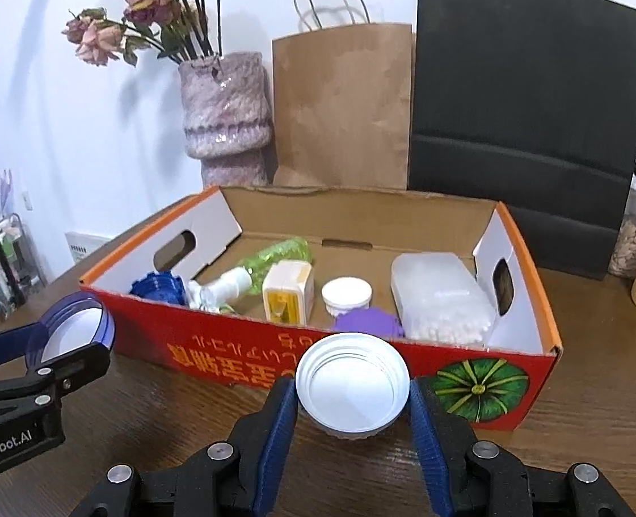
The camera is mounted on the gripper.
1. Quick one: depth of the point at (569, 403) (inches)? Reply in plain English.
Close to 7.0 inches.
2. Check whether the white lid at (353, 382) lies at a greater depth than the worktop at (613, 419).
no
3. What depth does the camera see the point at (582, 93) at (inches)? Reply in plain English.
Estimated at 9.6 inches.
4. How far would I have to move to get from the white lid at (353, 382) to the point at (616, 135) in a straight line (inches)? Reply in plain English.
Around 14.1 inches, point to point.
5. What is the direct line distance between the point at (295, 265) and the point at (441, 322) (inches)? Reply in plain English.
Roughly 4.8 inches.
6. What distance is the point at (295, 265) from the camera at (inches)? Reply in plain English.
Roughly 11.0 inches.
